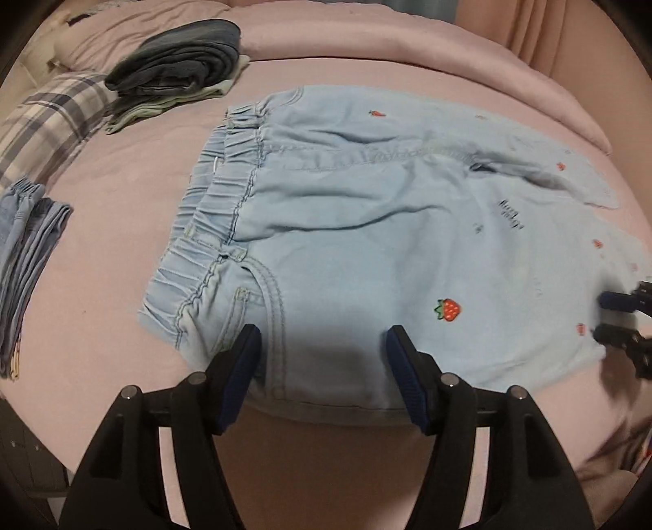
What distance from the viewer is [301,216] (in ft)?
0.492

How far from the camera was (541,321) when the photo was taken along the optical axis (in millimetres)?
121

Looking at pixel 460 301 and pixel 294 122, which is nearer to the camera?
pixel 460 301

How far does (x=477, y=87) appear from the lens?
1.217 ft

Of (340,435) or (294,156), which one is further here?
(294,156)

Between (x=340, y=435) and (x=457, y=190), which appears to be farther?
(x=457, y=190)

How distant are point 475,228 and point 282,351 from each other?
146 mm

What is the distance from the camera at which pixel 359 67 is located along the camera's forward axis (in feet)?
1.154

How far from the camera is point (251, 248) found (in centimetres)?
13.9

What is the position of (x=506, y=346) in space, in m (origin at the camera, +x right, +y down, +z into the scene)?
(0.104, 0.047, 0.115)

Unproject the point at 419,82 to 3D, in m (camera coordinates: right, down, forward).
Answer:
(0.158, -0.319, 0.330)

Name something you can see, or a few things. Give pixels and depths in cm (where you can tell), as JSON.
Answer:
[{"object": "pants", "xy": [367, 228], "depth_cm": 14.9}, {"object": "pink bed", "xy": [102, 244]}]

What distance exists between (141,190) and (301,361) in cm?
21.9

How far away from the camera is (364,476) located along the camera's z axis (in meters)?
0.089

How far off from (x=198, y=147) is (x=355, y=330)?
0.767 feet

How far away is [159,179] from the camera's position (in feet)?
0.629

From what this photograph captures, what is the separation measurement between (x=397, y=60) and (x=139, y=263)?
57.9cm

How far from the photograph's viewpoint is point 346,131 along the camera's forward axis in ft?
0.674
